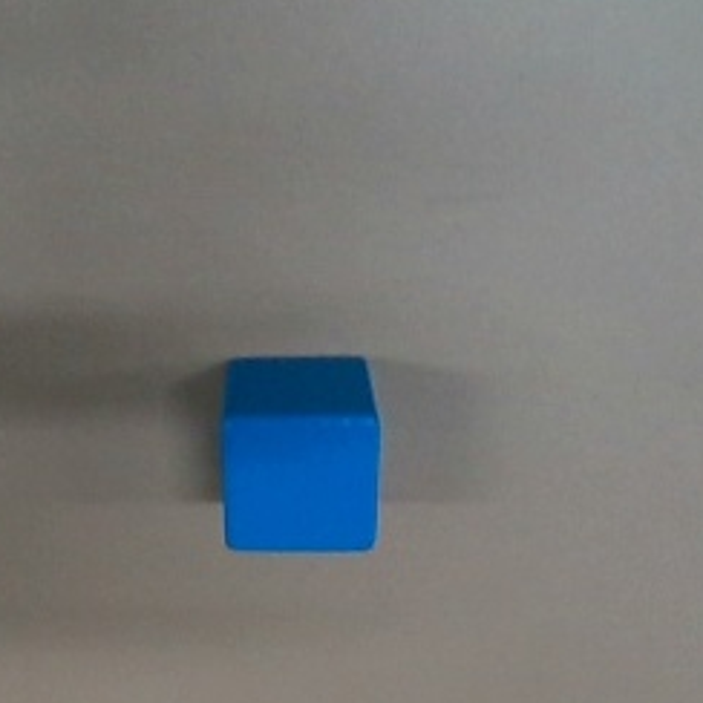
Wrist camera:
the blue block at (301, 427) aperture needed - 4.9 centimetres
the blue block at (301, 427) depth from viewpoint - 35.0 centimetres
